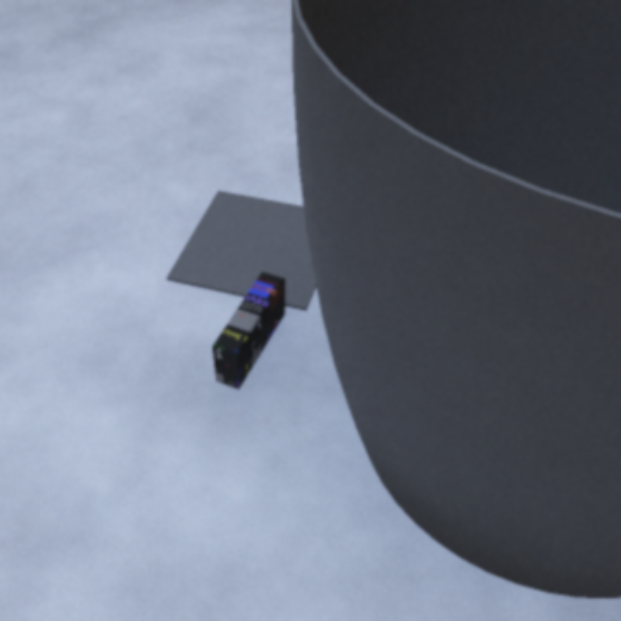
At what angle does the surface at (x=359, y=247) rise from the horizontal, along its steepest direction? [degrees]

87

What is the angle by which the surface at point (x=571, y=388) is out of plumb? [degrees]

3

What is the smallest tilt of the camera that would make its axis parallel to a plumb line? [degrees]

44

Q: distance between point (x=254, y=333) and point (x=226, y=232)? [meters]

0.094

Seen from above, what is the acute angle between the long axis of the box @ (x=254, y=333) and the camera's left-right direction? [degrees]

67

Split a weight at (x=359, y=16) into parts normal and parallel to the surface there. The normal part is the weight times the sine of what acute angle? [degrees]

3

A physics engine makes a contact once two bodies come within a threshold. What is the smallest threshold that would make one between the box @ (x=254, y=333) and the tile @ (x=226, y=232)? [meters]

0.004

